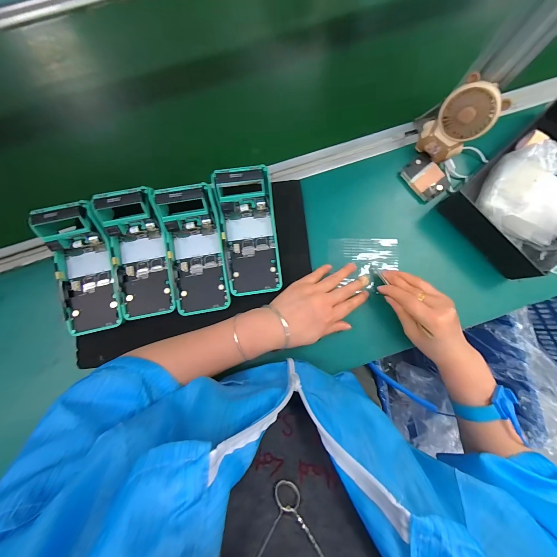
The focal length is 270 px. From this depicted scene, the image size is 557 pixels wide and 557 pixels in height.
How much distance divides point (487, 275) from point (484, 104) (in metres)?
0.240

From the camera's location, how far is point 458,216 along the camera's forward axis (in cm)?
40.5

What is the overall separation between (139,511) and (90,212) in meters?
0.344

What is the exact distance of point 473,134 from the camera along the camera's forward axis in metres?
0.372

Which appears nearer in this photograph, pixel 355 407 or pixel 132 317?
pixel 355 407

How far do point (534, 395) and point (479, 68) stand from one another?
1.885 feet

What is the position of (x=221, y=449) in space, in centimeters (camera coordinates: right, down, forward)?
(-3.7, 11.2, 17.6)

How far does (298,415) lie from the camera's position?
264 millimetres

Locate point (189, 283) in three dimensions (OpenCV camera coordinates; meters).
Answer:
(-0.129, 0.007, 0.390)

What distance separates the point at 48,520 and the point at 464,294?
0.542 metres

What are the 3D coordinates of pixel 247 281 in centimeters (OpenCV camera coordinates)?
(-4.5, 0.4, 39.0)

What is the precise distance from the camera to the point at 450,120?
38.0cm

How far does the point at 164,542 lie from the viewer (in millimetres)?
139

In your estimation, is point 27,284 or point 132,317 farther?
point 27,284

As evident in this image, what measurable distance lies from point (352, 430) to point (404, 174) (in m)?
0.379

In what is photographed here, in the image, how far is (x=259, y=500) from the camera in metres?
0.195

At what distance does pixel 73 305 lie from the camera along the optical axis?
38.6cm

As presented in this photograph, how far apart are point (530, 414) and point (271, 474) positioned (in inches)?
22.62

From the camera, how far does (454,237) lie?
42.8cm

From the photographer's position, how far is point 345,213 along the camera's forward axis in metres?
0.437

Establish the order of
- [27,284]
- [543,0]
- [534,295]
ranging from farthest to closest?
[27,284] → [534,295] → [543,0]

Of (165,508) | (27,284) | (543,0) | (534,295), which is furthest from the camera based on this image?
(27,284)
